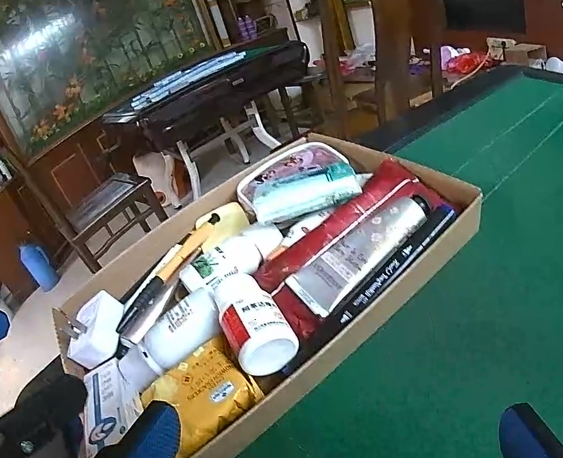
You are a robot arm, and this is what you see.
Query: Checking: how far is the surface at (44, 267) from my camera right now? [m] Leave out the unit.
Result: 2.226
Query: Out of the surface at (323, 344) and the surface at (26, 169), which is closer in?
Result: surface at (323, 344)
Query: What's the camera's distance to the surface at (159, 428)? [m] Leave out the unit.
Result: 0.092
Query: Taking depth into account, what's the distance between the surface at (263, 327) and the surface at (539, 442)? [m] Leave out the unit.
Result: 0.145
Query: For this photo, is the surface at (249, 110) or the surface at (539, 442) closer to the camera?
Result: surface at (539, 442)
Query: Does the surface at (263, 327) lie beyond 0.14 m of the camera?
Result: yes
